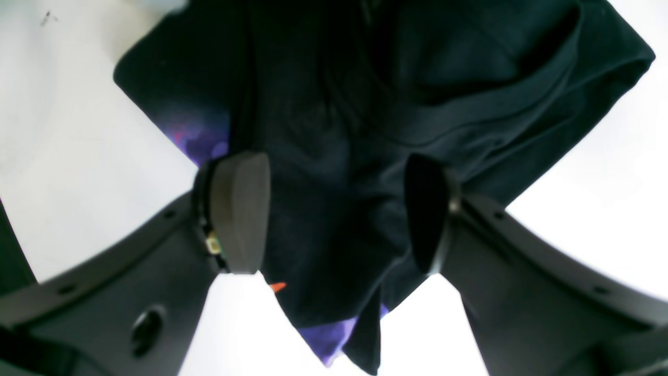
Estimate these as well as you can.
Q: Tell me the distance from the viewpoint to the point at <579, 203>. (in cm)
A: Depth: 20.3 cm.
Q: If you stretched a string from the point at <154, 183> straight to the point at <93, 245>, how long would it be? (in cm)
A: The distance is about 6.1 cm.
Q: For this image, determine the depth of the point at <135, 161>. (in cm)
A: I'd estimate 19.9 cm.
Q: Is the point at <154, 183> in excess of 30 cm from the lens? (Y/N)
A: N.
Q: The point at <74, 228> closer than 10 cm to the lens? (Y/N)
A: N.
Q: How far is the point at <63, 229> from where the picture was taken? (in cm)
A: Depth: 19.8 cm.
